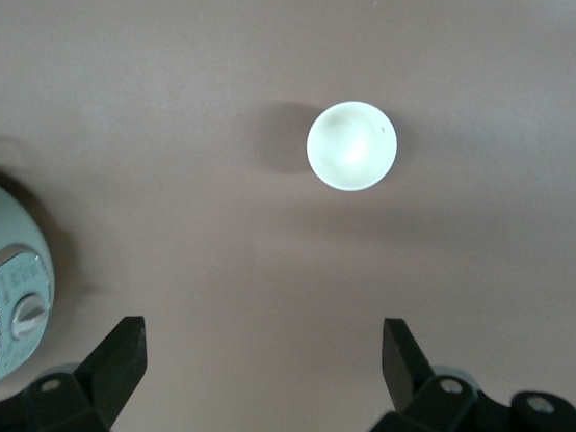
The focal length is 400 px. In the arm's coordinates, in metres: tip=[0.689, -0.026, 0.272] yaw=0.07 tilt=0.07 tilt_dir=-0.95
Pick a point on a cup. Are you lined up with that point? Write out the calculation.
Cup: pixel (351, 141)
Where the gripper would land: (270, 207)
Error right in the picture ≈ 0.078 m
Error up in the picture ≈ 0.072 m
Picture right, in the arm's axes = (cos(yaw), sin(yaw)) = (cos(0.07), sin(0.07)) = (0.998, 0.070)
Picture up, in the arm's axes = (-sin(yaw), cos(yaw)) = (-0.070, 0.998)
Move = error right × picture right + error up × picture up = 0.078 × (0.998, 0.070) + 0.072 × (-0.070, 0.998) = (0.073, 0.077) m
Goal = tip + move = (0.689, -0.026) + (0.073, 0.077) = (0.762, 0.051) m
Length of the move = √(0.073² + 0.077²) = 0.106 m
Lined up (within 0.02 m)? 0.106 ≥ 0.02, so no
